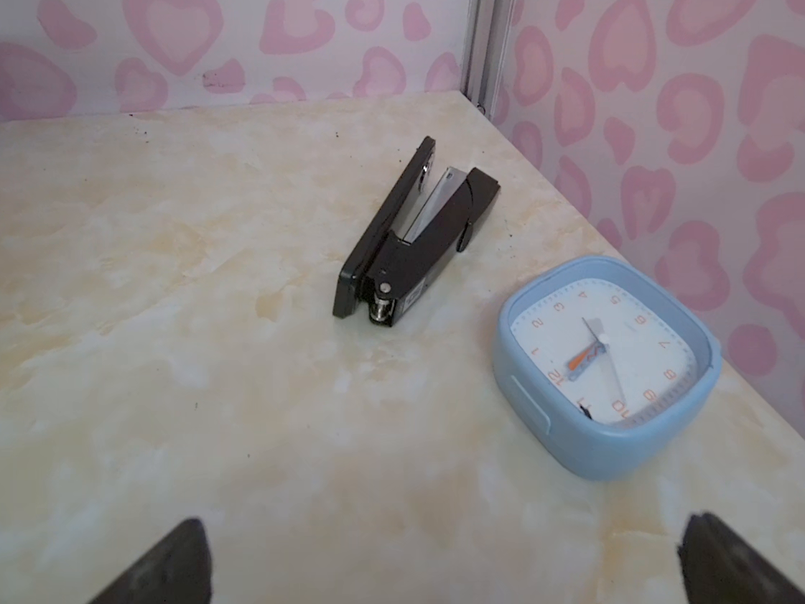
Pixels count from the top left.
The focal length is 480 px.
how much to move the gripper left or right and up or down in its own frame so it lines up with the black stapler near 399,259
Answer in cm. 2.3 centimetres to the left and 3.0 centimetres down
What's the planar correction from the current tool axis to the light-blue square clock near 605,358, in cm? 7.6 centimetres to the right and 4.7 centimetres down
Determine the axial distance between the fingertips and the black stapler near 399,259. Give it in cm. approximately 18.3 centimetres
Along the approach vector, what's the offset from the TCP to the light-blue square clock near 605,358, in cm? approximately 12.0 centimetres
